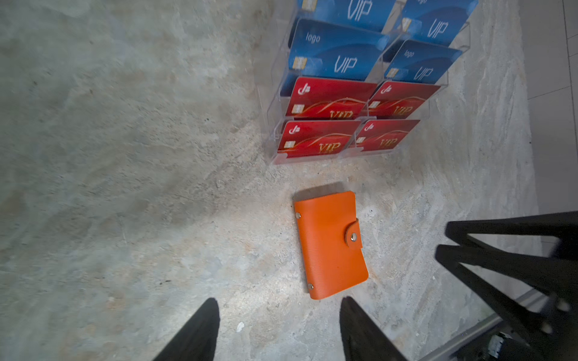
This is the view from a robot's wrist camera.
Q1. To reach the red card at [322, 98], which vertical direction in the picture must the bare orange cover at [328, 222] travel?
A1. up

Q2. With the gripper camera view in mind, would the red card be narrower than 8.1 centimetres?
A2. yes

